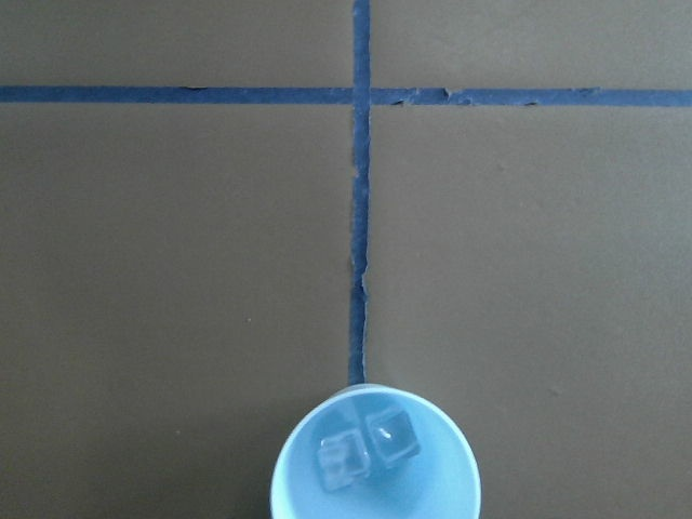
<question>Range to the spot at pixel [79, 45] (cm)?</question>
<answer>around 28.8 cm</answer>
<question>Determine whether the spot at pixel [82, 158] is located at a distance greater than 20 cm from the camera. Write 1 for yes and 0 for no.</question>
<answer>1</answer>
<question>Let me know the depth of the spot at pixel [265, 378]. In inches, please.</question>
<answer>around 10.6 in</answer>
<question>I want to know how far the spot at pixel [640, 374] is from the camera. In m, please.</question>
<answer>around 0.271 m</answer>
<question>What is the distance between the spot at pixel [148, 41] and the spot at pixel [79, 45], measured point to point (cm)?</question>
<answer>around 4.0 cm</answer>
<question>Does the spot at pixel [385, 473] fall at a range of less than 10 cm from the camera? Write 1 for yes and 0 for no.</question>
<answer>0</answer>
